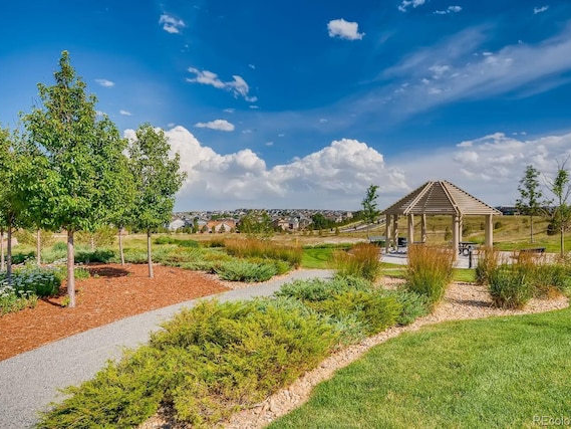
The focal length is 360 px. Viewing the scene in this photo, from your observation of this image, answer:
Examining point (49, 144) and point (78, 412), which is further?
point (49, 144)

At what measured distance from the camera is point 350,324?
16.1 ft

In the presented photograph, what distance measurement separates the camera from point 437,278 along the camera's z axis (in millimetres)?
6523

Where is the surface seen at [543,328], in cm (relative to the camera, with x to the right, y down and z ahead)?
(355, 156, 510)

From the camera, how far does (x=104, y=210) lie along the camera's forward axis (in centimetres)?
739

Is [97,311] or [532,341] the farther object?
[97,311]

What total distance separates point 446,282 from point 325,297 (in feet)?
7.28

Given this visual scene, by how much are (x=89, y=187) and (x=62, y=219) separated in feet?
2.86

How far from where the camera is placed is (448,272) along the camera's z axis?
22.3 ft

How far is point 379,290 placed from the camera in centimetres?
666

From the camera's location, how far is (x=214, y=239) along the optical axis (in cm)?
2276

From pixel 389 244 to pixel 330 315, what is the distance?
51.4 feet

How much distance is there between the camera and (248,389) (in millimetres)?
3197

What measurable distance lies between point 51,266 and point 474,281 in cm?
1302

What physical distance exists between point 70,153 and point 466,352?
23.9 feet

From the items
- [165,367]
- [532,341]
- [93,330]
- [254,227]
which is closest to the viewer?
[165,367]

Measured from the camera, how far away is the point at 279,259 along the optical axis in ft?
41.4

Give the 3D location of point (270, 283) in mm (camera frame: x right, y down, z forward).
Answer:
(-423, 1922, 10062)

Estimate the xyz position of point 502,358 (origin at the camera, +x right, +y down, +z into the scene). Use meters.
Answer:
(2.34, 1.55, 4.00)

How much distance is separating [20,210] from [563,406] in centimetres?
920

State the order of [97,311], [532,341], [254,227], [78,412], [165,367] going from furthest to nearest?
[254,227], [97,311], [532,341], [165,367], [78,412]

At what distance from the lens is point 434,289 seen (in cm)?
649

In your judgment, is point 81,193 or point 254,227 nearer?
point 81,193
